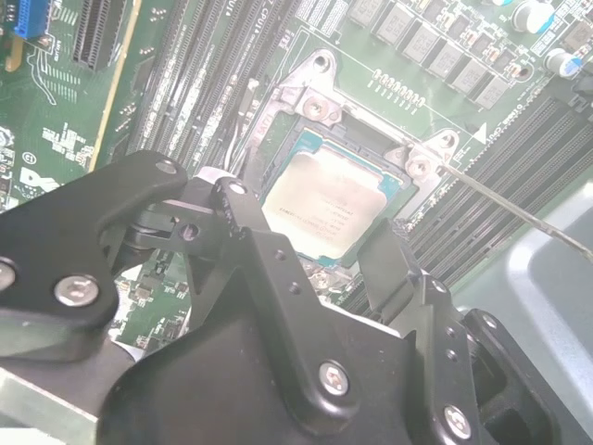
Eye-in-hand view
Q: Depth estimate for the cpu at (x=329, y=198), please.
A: Around 14.5 centimetres
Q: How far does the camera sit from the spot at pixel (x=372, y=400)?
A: Around 7.0 centimetres
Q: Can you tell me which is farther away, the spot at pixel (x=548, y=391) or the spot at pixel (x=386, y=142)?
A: The spot at pixel (x=386, y=142)
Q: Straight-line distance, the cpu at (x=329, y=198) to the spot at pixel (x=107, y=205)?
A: Around 8.5 centimetres
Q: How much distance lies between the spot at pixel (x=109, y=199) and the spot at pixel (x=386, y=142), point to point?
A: Around 9.9 centimetres
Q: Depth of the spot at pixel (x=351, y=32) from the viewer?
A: Around 11.8 centimetres
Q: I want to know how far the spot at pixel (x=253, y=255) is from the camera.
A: Around 8.3 centimetres
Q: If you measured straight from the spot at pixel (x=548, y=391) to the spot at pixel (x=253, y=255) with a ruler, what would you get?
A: Around 8.3 centimetres
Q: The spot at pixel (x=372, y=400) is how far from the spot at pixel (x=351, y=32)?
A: Around 10.7 centimetres
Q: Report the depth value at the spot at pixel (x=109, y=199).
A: Around 8.2 centimetres
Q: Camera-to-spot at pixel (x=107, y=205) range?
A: Around 8.0 centimetres
